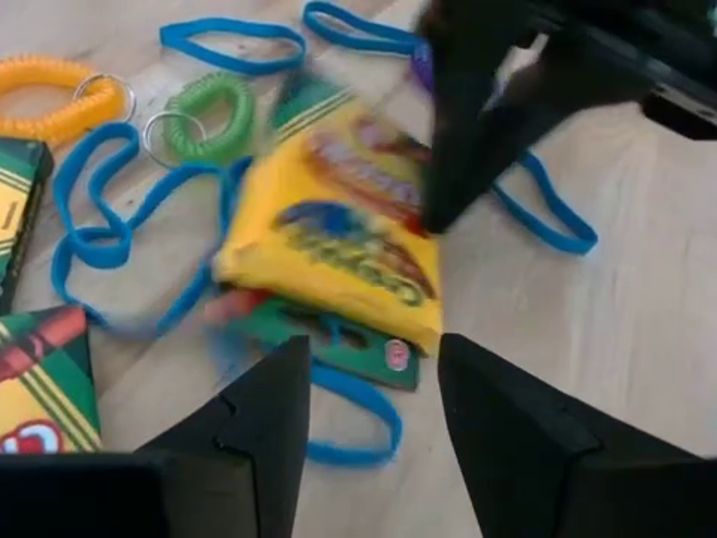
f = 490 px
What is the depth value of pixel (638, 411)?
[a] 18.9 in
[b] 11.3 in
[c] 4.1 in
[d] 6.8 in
[d]
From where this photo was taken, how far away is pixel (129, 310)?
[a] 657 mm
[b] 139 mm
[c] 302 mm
[b]
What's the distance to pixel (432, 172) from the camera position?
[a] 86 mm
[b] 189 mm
[b]
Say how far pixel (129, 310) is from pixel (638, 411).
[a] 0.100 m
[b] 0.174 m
[b]
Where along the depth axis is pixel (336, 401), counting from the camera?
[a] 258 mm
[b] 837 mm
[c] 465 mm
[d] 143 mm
[d]
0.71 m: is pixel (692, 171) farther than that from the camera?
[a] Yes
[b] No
[b]
